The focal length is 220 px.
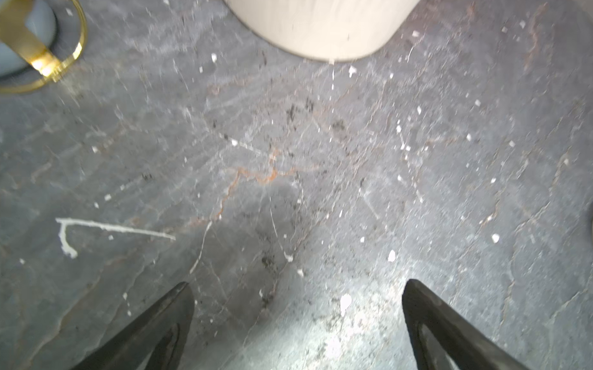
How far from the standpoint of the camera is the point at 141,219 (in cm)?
14.8

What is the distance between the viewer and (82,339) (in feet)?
0.422

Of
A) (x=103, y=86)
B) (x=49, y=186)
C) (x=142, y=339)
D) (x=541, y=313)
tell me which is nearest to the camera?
(x=142, y=339)

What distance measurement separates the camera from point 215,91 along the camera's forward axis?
179 millimetres

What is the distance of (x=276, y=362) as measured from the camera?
0.145m

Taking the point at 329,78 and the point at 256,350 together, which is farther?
the point at 329,78

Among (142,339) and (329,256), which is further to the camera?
(329,256)

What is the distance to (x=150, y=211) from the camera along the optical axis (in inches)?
5.90

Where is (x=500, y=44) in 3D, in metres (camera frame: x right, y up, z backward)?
(0.278, 0.179, -0.280)

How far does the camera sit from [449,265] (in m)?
0.186

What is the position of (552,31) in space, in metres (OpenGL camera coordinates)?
(0.399, 0.224, -0.317)

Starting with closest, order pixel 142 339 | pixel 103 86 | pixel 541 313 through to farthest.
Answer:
pixel 142 339
pixel 103 86
pixel 541 313

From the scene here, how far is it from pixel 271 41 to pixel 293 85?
4.6 centimetres

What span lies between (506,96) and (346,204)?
257 millimetres

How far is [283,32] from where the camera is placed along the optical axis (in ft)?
0.604

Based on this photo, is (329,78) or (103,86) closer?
(103,86)

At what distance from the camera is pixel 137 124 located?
0.161 metres

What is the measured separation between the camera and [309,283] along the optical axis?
160mm

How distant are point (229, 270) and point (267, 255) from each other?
2.6cm

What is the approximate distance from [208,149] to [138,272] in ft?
0.289

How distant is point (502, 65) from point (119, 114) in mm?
425

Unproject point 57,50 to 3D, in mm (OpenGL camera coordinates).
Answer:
(-180, 95, -160)

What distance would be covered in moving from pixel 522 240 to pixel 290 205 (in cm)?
22.8
